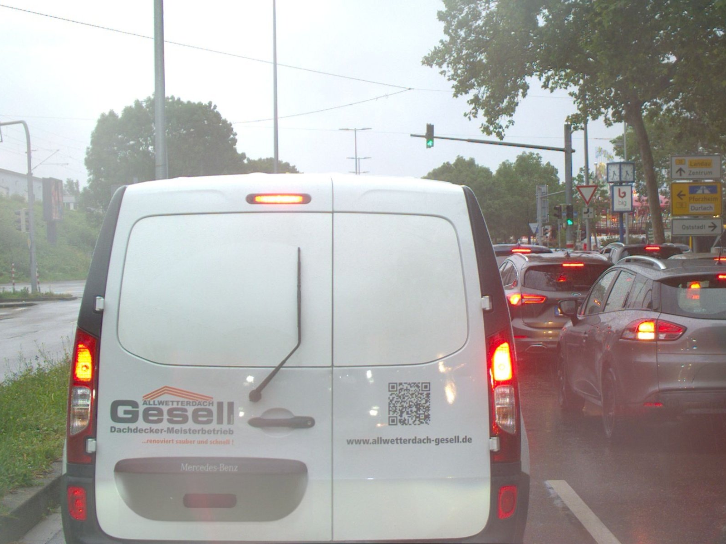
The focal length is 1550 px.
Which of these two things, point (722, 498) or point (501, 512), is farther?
point (722, 498)

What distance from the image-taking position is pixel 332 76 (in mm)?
5507

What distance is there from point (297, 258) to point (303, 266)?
0.04 metres

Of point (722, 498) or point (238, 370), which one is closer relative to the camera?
point (238, 370)

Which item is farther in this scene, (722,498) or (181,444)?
(722,498)

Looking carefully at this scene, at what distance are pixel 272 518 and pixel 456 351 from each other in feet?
2.85

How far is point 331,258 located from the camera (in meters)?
5.51

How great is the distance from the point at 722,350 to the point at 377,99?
6.49 metres

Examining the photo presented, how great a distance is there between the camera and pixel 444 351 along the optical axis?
5.50m

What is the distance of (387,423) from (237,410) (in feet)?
1.74

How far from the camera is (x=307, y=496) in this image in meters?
5.47

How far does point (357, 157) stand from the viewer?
219 inches

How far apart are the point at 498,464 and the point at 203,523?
1.07 m

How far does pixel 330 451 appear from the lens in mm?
5465

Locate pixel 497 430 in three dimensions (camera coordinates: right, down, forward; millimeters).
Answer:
(479, 560, 5507)

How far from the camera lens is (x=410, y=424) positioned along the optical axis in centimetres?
549

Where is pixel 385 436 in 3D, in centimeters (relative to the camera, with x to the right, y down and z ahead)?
(8, 58, 549)

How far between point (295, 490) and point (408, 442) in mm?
432

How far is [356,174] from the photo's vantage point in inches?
219

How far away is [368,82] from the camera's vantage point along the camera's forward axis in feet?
18.1

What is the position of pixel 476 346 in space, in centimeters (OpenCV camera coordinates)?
(40, 26, 553)
